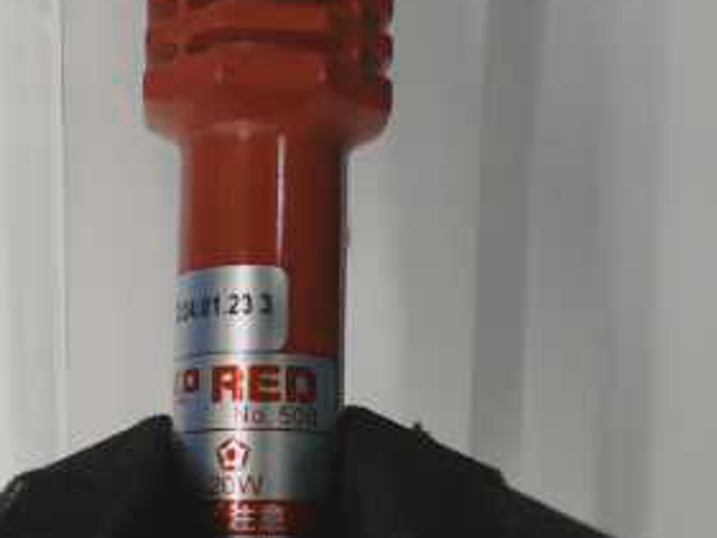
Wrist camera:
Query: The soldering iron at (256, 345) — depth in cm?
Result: about 15.3 cm
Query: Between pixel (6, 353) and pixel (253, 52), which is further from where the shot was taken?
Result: pixel (6, 353)
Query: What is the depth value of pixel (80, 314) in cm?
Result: about 21.8 cm
